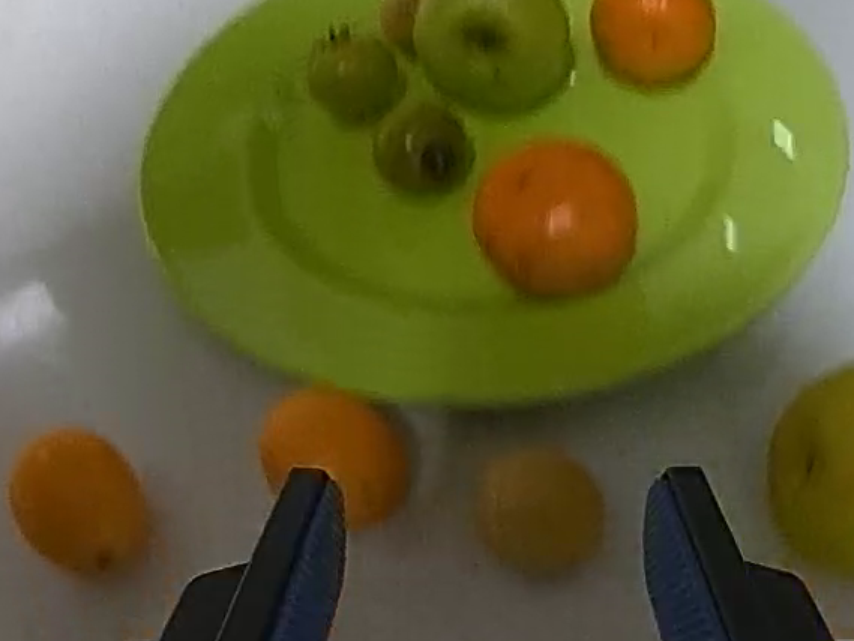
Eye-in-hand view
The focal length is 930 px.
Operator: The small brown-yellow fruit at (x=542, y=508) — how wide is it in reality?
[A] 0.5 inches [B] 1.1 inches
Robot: [B]
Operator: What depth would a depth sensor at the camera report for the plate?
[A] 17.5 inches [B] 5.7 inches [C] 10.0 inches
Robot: [C]
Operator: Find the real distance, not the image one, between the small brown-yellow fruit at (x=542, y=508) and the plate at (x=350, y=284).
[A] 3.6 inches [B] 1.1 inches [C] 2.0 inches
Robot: [A]
